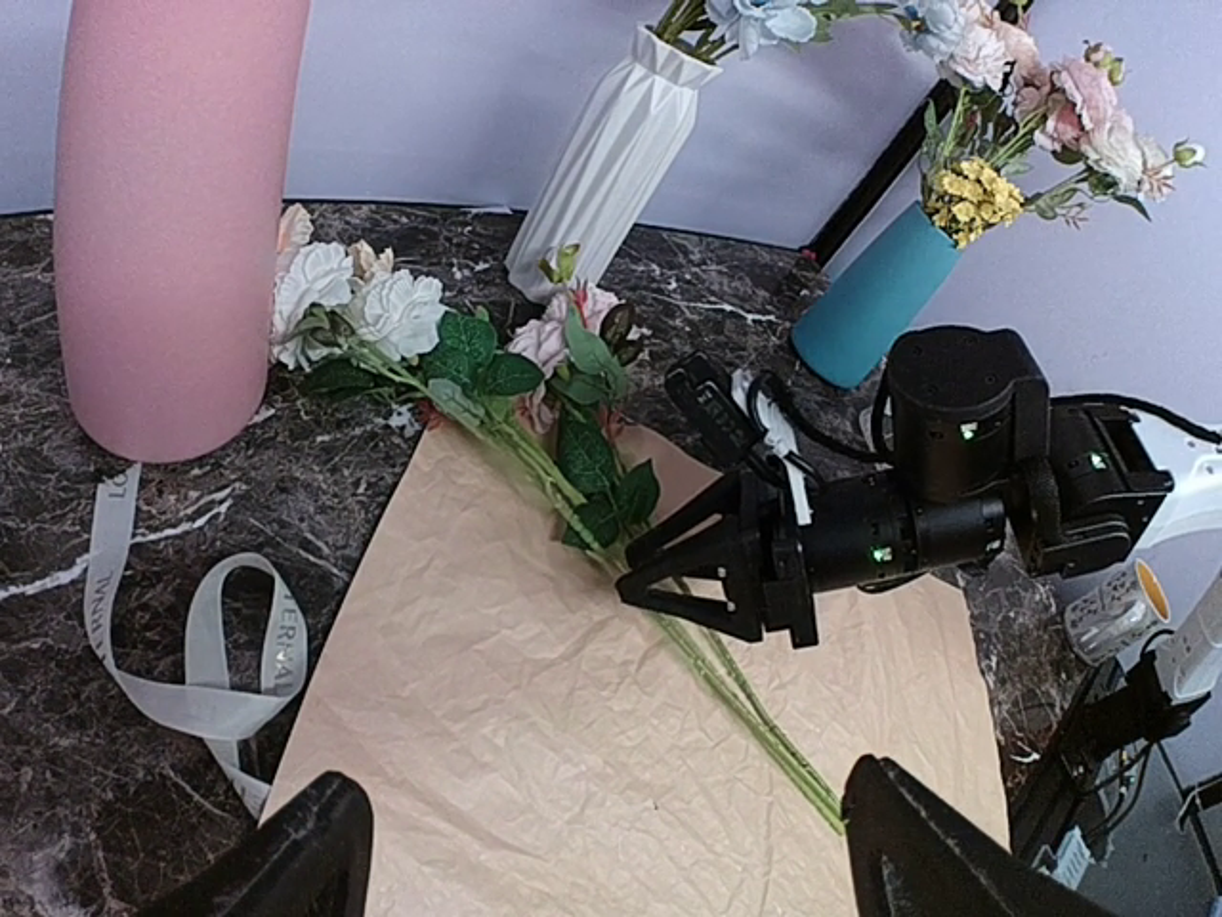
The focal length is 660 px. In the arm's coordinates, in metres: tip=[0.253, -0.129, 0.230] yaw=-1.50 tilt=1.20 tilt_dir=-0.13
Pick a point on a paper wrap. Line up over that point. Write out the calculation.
Paper wrap: at (548, 768)
Where the gripper would land: (387, 880)
Offset right in the image ≈ 0.075 m
Offset up in the image ≈ 0.067 m
Image right, in the arm's axes = (cos(yaw), sin(yaw)) = (cos(-1.50), sin(-1.50)) = (0.071, -0.997)
Image up, in the arm's axes = (-sin(yaw), cos(yaw)) = (0.997, 0.071)
Move = offset right × image right + offset up × image up = 0.075 × (0.071, -0.997) + 0.067 × (0.997, 0.071) = (0.072, -0.070) m
Goal = tip + move = (0.253, -0.129) + (0.072, -0.070) = (0.325, -0.199) m
Length of the move = √(0.072² + (-0.070)²) = 0.100 m
Already lined up (within 0.02 m)? 0.100 ≥ 0.02, so no
